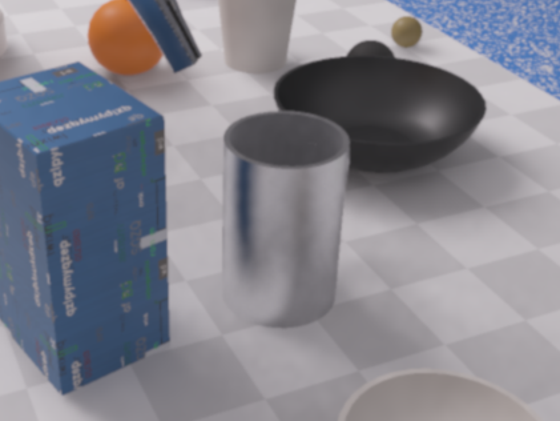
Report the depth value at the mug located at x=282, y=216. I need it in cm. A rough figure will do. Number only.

47

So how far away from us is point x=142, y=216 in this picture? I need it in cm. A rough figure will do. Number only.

43

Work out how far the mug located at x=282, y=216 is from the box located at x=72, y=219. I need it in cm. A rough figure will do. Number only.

11

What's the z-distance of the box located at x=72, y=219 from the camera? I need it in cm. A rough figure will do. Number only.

41

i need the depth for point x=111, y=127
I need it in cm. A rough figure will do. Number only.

40

